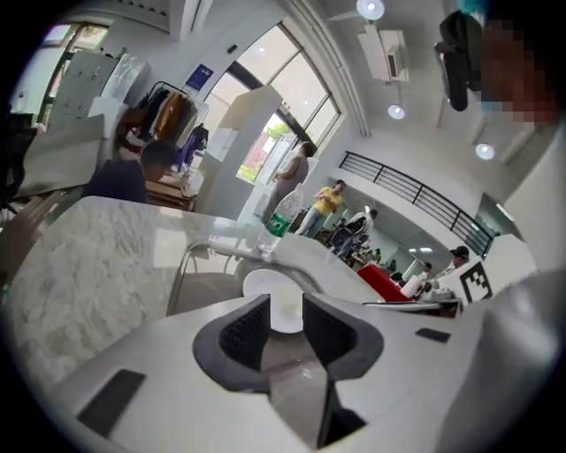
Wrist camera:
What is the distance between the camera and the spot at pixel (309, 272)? From the viewpoint of this photo, the spot at pixel (309, 272) is 44.7 centimeters away.
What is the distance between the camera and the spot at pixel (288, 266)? From the viewpoint of this photo, the spot at pixel (288, 266) is 41.2 centimeters away.
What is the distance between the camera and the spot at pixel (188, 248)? From the viewpoint of this photo, the spot at pixel (188, 248) is 23.4 centimeters away.
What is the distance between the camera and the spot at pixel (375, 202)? From the viewpoint of this photo, the spot at pixel (375, 202) is 393.5 centimeters away.
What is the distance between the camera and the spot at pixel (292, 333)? From the viewpoint of this photo, the spot at pixel (292, 333) is 20.1 centimeters away.
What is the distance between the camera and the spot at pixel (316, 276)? From the viewpoint of this photo, the spot at pixel (316, 276) is 46.1 centimeters away.
